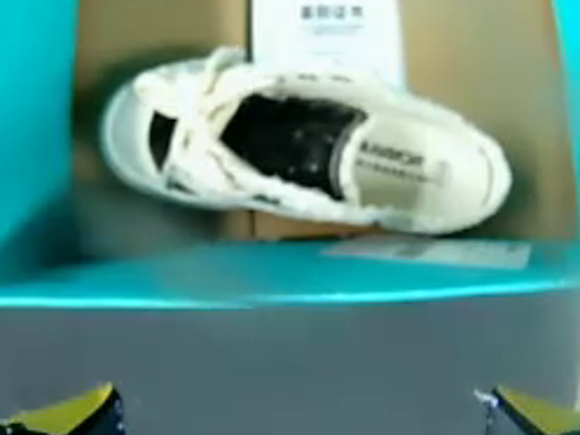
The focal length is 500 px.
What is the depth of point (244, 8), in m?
0.34
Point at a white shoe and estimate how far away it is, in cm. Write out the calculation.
Location: (223, 132)
Opposite edges: (298, 216), (316, 70)
Apparent size = sqrt((316 - 298)^2 + (216 - 70)^2) = 147 px
True size: about 7.9 cm
Depth = focal length * true size / apparent size = 500 * 7.9 / 147 = 26.9 cm
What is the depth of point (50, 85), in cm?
30.6
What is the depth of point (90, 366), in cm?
34.8
